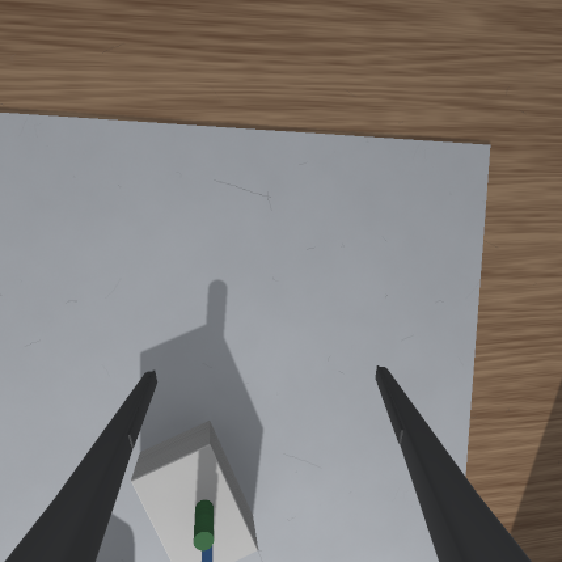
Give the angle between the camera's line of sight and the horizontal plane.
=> 77 degrees
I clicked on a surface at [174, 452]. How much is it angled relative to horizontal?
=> 89 degrees
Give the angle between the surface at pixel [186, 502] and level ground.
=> 0 degrees
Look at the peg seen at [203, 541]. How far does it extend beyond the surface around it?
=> 1 inch
